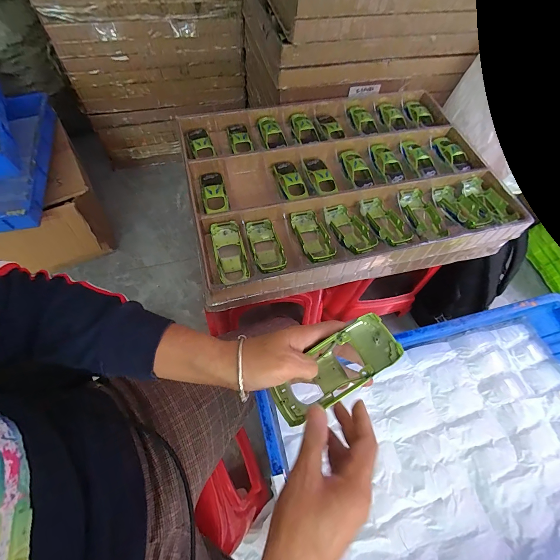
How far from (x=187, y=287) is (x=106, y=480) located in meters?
0.847

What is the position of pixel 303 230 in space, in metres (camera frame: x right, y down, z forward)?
(0.047, -0.100, 0.577)

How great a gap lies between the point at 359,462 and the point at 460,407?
12.26 inches

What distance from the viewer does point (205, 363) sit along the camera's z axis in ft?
0.890

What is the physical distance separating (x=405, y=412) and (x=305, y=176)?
490mm

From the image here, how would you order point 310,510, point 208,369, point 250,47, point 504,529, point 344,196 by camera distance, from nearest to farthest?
1. point 310,510
2. point 208,369
3. point 504,529
4. point 344,196
5. point 250,47

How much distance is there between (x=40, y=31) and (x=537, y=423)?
1776 millimetres

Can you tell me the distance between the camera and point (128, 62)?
101.5 cm

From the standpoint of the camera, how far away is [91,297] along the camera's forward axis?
0.934 feet

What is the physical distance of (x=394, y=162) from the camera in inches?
25.48

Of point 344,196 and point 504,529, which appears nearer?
point 504,529

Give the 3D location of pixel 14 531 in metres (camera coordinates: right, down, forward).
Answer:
(-0.165, 0.156, 0.177)

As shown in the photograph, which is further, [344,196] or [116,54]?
[116,54]

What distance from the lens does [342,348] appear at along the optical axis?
0.311m

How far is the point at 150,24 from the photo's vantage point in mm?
952

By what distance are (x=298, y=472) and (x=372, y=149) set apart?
0.675m

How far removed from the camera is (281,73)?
75.1 centimetres

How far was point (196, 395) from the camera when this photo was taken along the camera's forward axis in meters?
0.420

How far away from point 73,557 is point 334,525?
24.6cm

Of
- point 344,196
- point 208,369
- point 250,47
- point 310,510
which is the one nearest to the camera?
point 310,510

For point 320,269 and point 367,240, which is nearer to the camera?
point 320,269

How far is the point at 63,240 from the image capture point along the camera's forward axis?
3.036 ft

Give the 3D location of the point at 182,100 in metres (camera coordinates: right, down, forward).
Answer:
(-0.408, -0.751, 1.196)
